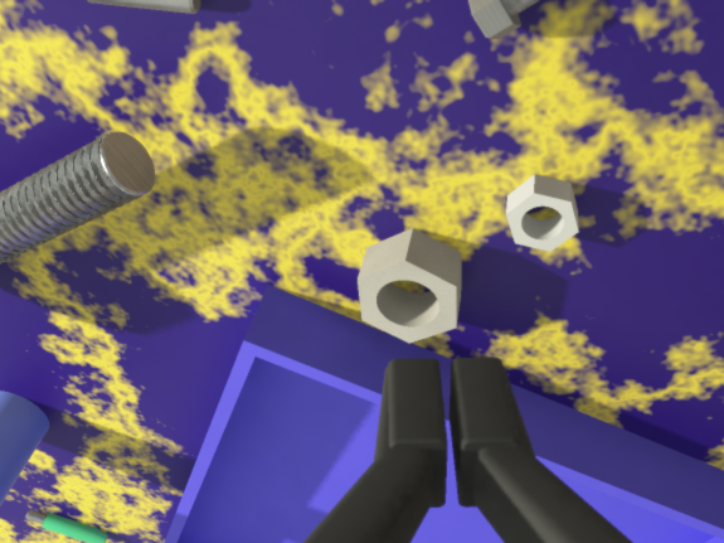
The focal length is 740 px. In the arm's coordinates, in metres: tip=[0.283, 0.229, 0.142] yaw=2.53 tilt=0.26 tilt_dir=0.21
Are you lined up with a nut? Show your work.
Nut: at (542, 228)
Going straight down, the gripper lands at: (483, 133)
Gap right in the picture ≈ 0.021 m
Gap up in the picture ≈ -0.028 m
Picture right, in the arm's axes = (cos(yaw), sin(yaw)) = (cos(2.53), sin(2.53)) = (-0.819, 0.574)
Picture up, in the arm's axes = (-sin(yaw), cos(yaw)) = (-0.574, -0.819)
Move = gap right × picture right + gap up × picture up = 0.021 × (-0.819, 0.574) + (-0.028) × (-0.574, -0.819) = (-0.001, 0.035) m
New position = tip + move = (0.283, 0.229) + (-0.001, 0.035) = (0.282, 0.264) m
Distance to move = √((-0.001)² + 0.035²) = 0.035 m
Lined up (within 0.02 m)? 0.035 ≥ 0.02, so no
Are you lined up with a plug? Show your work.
Plug: at (68, 527)
Going straight down, the gripper lands at: (483, 133)
Gap right in the picture ≈ -0.217 m
Gap up in the picture ≈ -0.268 m
Picture right, in the arm's axes = (cos(yaw), sin(yaw)) = (cos(2.53), sin(2.53)) = (-0.819, 0.574)
Picture up, in the arm's axes = (-sin(yaw), cos(yaw)) = (-0.574, -0.819)
Move = gap right × picture right + gap up × picture up = -0.217 × (-0.819, 0.574) + (-0.268) × (-0.574, -0.819) = (0.332, 0.095) m
New position = tip + move = (0.283, 0.229) + (0.332, 0.095) = (0.615, 0.324) m
Distance to move = √(0.332² + 0.095²) = 0.345 m
Lined up (within 0.02 m)? 0.345 ≥ 0.02, so no
